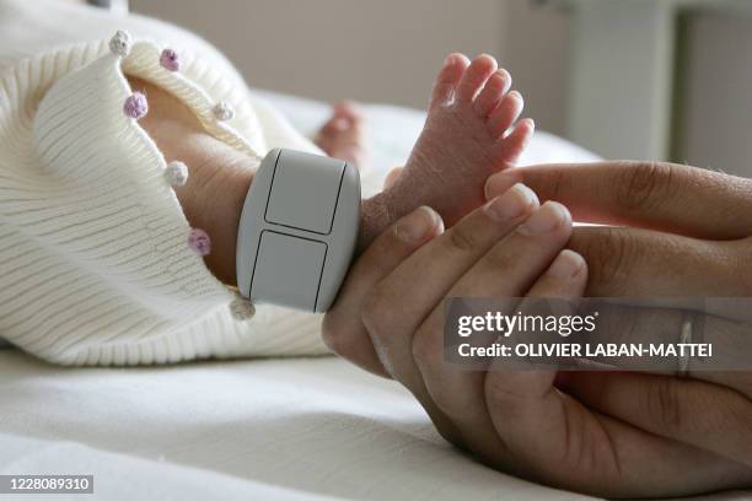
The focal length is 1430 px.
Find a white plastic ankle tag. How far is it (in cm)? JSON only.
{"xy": [297, 230], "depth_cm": 40.7}
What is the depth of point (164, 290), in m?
0.446
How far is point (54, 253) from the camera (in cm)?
46.5
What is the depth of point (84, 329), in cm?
47.2
